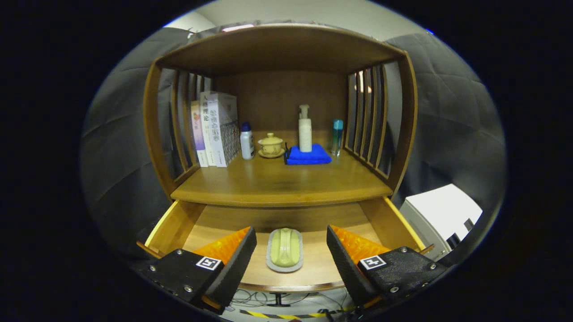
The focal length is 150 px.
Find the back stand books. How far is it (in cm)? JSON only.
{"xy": [216, 130], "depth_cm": 36.1}
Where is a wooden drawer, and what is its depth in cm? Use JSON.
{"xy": [177, 221], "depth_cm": 24.6}
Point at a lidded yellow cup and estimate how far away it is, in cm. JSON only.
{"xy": [271, 144], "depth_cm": 44.3}
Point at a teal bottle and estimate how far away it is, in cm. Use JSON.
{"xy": [337, 136], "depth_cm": 47.6}
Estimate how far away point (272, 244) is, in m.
0.26
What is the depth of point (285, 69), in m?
0.42
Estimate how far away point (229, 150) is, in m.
0.44
